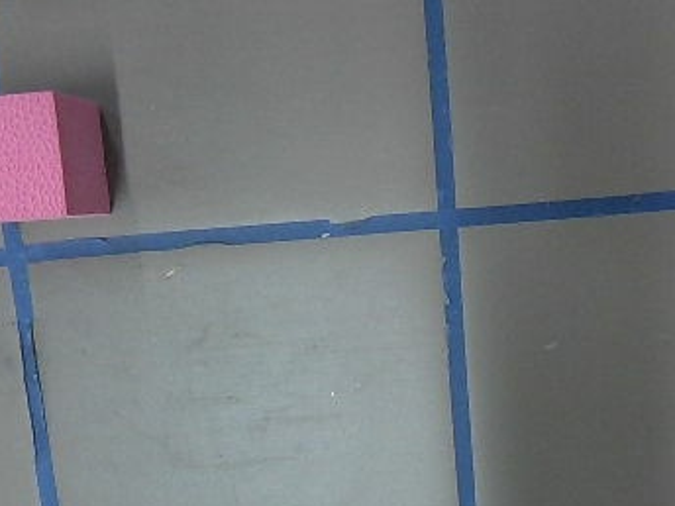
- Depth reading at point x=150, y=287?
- 51.7 cm.
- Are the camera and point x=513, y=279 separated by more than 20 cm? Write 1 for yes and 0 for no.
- 1
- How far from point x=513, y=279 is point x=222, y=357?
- 16.6 cm.
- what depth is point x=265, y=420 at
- 51.5 cm.
